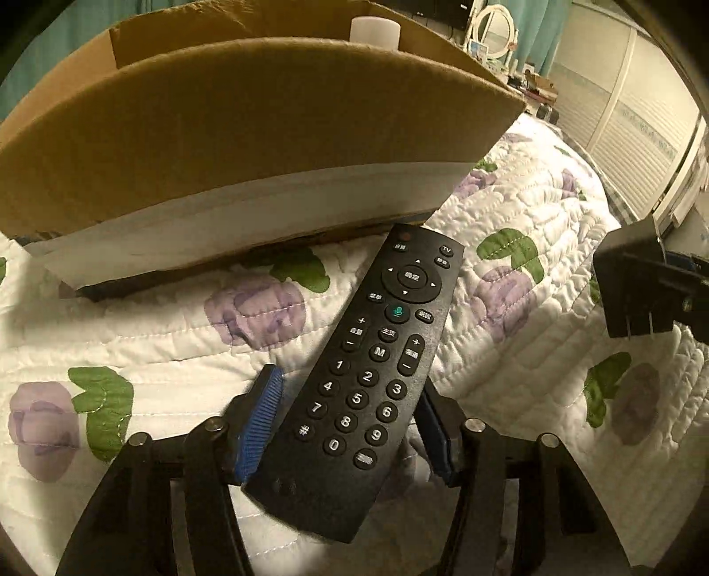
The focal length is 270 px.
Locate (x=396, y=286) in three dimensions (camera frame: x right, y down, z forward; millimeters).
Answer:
(21, -7, 106)

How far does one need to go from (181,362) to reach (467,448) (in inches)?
4.50

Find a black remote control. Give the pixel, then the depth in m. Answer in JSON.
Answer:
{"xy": [368, 377], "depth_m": 0.089}

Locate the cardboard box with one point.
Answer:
(248, 133)

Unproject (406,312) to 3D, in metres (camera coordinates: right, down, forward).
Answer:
(0.023, 0.004, 0.101)

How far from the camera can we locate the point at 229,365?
10.5cm

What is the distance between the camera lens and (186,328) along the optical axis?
106 millimetres

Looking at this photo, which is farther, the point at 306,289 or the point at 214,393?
the point at 306,289

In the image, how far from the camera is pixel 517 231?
132 millimetres

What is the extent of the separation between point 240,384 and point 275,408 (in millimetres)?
19

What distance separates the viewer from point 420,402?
8.8cm

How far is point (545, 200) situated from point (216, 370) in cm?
21.6

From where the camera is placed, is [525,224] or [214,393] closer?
[214,393]

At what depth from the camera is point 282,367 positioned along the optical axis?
0.108m

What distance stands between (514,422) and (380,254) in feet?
0.306

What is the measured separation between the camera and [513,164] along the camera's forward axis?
16.9cm

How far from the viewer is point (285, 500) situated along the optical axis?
0.068 meters

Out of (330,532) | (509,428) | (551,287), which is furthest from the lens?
(551,287)

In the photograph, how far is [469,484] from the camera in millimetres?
50
